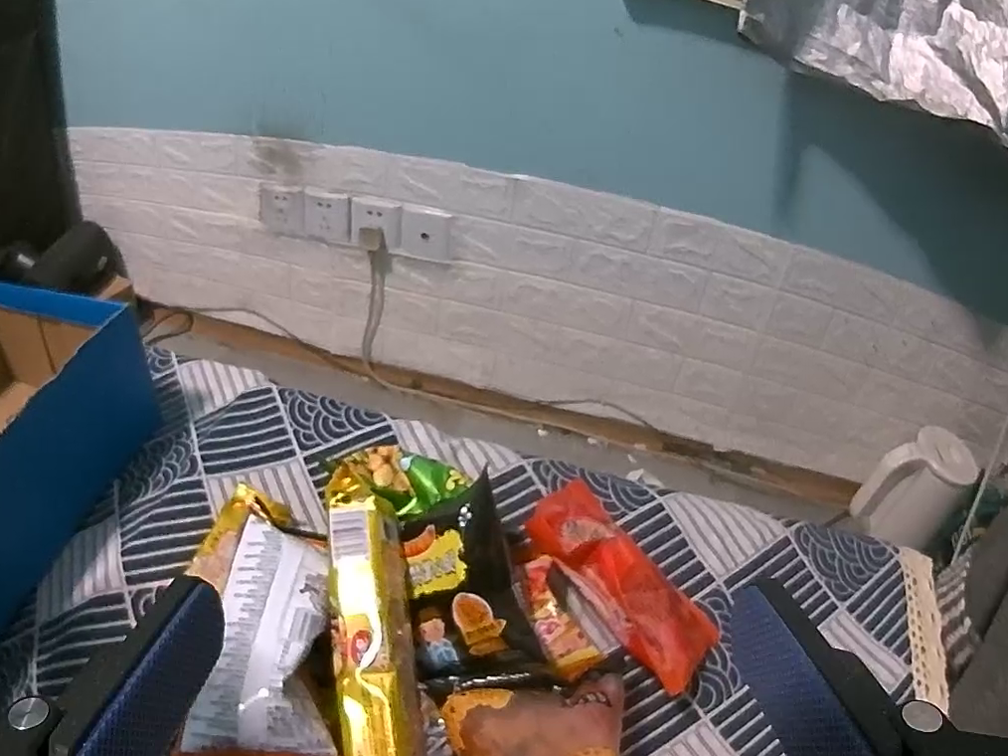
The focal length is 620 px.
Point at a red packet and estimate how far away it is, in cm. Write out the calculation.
Position in the image: (620, 586)
Edge pixels: (598, 609), (651, 559)
Apparent span = sqrt((651 - 598)^2 + (609 - 559)^2) = 73 px
True span ≈ 4.3 cm
Distance from the camera = focal length * true span / apparent span = 620 * 4.3 / 73 = 36.5 cm
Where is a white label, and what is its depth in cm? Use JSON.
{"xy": [267, 646], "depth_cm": 26.5}
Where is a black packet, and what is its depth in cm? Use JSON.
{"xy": [466, 606], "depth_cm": 30.6}
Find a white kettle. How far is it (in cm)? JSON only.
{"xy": [919, 486], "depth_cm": 71.9}
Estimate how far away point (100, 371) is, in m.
0.37
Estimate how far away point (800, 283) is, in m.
0.78
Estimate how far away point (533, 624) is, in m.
0.31
